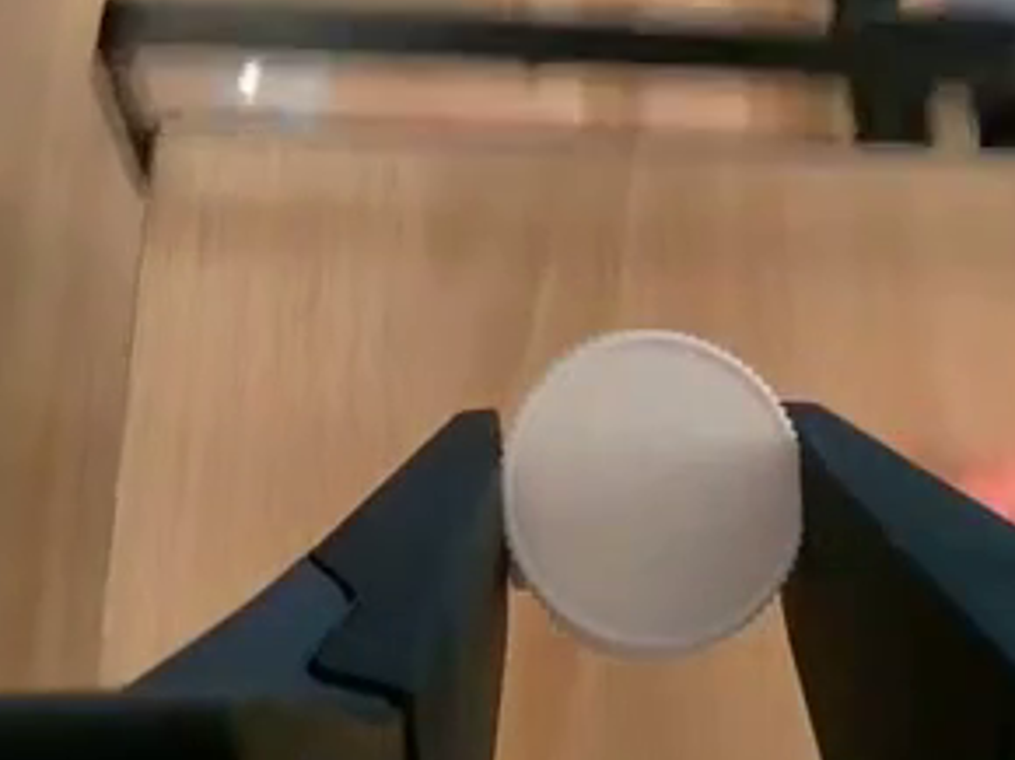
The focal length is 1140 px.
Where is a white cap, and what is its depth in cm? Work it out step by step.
Location: (649, 488)
Edge pixels: (651, 330), (651, 653)
Apparent size = 653 - 330 = 323 px
Actual size ≈ 2.6 cm
Depth = focal length · actual size / apparent size = 1140 · 2.6 / 323 = 9.2 cm
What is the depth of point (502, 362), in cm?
17.9
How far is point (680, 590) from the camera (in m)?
0.091
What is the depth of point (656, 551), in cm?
9.2
